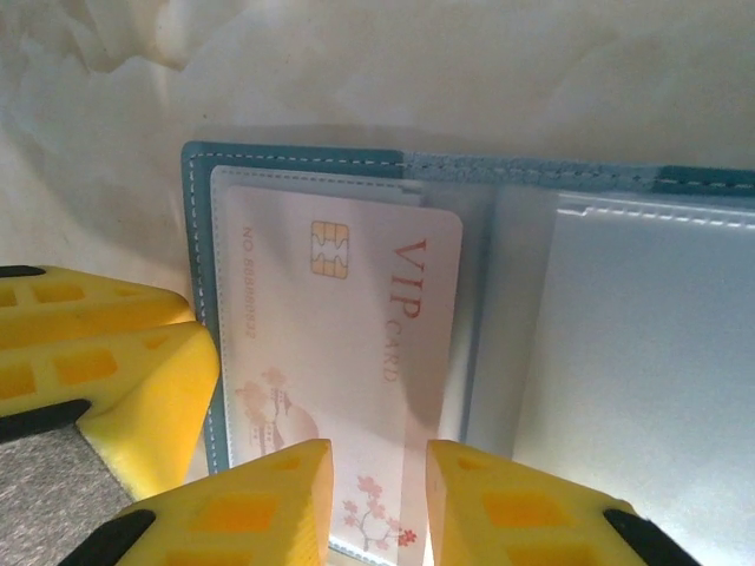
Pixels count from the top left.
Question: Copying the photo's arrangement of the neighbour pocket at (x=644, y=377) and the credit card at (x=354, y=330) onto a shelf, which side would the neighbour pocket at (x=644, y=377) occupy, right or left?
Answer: right

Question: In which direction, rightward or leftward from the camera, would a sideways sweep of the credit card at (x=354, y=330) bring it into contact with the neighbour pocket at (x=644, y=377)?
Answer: rightward

